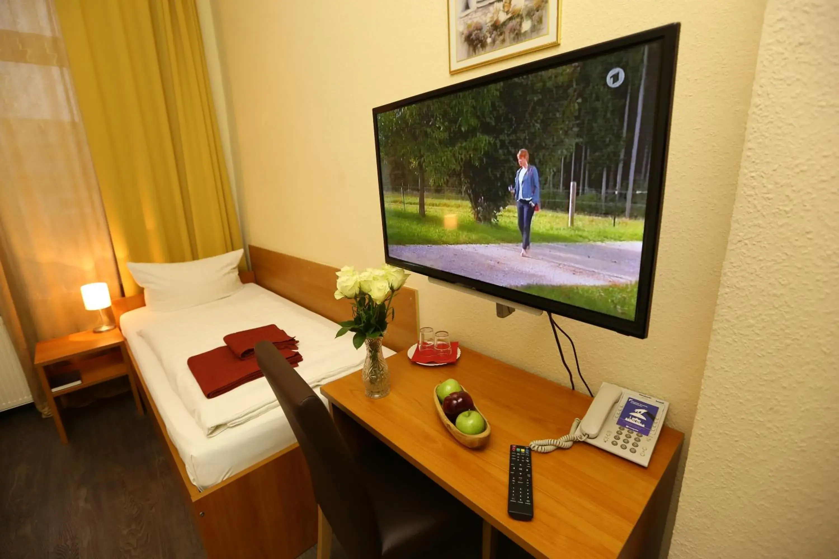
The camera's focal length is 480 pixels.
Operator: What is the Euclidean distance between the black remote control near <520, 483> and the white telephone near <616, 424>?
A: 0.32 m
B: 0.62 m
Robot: A: 0.32 m
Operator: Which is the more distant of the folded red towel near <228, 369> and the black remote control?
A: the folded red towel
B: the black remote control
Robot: A: the folded red towel
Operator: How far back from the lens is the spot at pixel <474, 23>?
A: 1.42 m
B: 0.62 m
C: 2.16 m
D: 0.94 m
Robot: A: 1.42 m
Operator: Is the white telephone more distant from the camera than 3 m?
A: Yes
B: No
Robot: B: No
